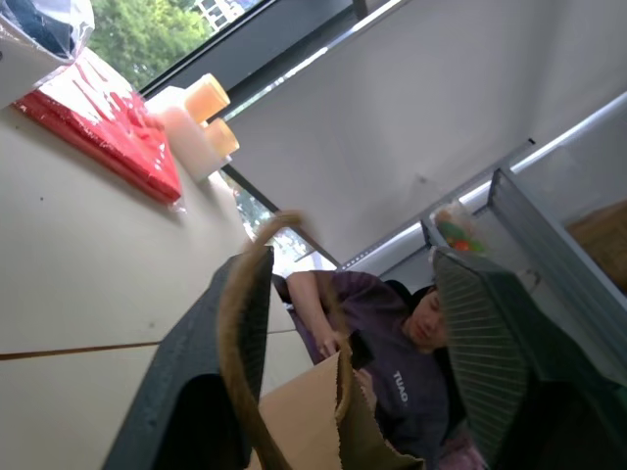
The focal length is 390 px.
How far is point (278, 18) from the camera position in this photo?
36.80 inches

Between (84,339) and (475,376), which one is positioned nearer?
(475,376)

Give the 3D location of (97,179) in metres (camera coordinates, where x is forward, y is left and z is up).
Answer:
(0.368, 0.208, 0.054)

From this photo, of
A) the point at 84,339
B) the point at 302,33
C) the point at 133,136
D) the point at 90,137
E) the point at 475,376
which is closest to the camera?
the point at 475,376

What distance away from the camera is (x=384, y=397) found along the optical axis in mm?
1016

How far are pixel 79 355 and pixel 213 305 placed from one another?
0.22 metres

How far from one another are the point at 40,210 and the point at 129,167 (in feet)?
0.45

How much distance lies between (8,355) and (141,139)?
0.32 meters

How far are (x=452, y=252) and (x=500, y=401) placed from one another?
0.126ft

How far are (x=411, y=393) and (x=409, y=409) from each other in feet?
0.14

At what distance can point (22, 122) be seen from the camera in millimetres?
311

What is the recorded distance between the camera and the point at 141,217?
0.41m

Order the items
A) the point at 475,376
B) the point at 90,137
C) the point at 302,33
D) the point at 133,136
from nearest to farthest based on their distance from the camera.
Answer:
the point at 475,376, the point at 90,137, the point at 133,136, the point at 302,33

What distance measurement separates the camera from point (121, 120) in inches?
17.22

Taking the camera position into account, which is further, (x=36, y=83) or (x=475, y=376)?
(x=36, y=83)

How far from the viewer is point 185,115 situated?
1.950 feet

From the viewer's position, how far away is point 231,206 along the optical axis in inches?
29.40

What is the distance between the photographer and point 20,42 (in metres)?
0.23

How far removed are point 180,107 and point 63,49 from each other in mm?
348

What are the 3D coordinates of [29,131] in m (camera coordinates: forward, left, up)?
(0.315, 0.235, 0.086)

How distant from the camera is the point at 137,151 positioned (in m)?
0.43

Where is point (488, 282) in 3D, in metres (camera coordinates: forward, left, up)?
(0.075, -0.034, -0.009)

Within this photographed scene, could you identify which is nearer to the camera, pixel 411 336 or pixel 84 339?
pixel 84 339
